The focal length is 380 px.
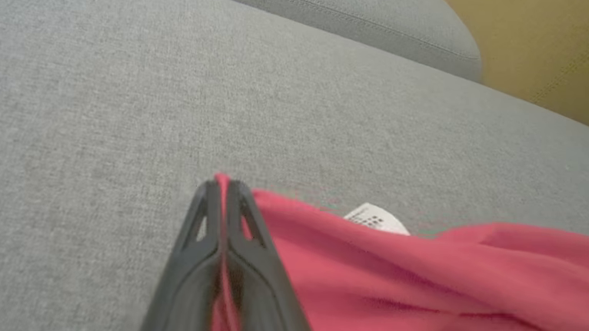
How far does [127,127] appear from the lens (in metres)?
0.15

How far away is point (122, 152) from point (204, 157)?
0.04m

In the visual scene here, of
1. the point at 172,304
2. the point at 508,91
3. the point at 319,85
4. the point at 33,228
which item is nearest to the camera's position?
the point at 172,304

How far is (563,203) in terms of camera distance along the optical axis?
0.27 meters

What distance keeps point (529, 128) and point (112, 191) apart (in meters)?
0.35

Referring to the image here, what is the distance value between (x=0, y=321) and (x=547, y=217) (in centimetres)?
27.9

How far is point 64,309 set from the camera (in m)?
0.10

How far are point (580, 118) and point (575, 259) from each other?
1.953 ft

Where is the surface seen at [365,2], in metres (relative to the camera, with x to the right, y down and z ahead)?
(0.094, -0.220, 0.527)

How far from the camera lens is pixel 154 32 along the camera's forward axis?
0.21 m

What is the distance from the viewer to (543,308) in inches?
5.93

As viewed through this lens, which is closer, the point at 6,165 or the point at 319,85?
the point at 6,165

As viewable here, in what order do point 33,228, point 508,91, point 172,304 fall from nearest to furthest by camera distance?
point 172,304
point 33,228
point 508,91

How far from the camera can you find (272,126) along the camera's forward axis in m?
0.19

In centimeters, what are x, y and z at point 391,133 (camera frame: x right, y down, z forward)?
(5.6, -1.9, 23.8)

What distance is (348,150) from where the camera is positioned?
0.677 ft

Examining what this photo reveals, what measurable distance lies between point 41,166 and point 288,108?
0.13 m

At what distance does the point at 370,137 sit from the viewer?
22.4 centimetres

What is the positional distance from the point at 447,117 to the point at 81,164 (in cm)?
24.9

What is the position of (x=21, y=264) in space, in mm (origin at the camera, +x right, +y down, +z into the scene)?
(-81, 30, 99)

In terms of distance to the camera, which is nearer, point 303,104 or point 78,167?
point 78,167

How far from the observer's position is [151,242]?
123mm
